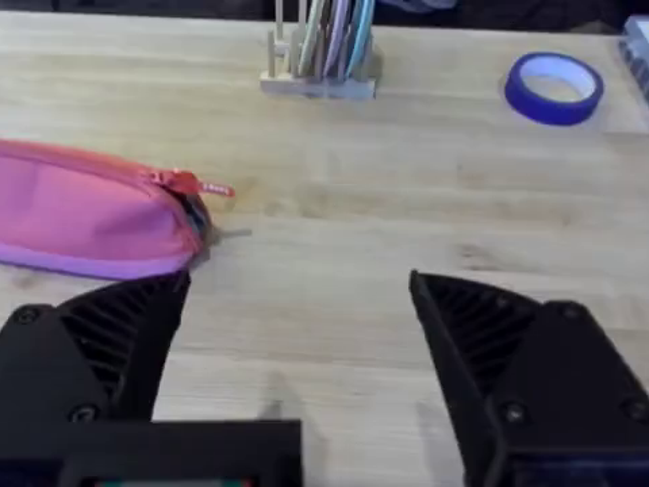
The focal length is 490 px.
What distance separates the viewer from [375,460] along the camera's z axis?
34.6cm

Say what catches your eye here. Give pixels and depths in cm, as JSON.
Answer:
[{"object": "bag", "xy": [60, 210], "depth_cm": 37.2}]

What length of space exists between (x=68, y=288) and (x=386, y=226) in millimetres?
280

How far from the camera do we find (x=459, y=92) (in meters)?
0.563

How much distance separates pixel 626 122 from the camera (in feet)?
1.796

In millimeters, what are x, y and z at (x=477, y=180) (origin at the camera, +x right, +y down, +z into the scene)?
(148, -61, 489)

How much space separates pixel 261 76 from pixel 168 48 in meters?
0.139

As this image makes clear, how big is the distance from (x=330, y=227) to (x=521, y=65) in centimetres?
30.0

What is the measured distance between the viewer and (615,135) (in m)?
0.534

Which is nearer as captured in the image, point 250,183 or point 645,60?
point 250,183

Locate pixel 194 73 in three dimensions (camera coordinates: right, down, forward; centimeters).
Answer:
(-15.2, -19.8, 56.4)

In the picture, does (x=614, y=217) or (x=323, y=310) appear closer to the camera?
(x=323, y=310)

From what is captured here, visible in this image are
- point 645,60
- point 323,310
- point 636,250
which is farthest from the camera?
point 645,60

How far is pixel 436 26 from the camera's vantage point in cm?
205.4

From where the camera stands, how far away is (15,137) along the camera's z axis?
0.493 metres

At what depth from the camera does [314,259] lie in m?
0.430

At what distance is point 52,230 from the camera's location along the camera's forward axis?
378 millimetres

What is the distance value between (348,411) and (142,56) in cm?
47.2
